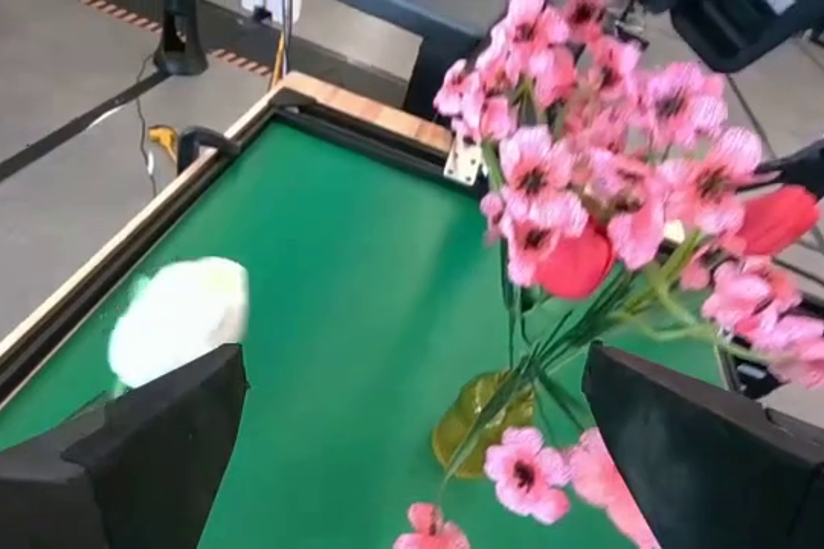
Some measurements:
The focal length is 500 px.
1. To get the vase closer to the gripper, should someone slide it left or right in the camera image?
Left
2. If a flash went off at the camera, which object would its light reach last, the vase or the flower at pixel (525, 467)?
The vase
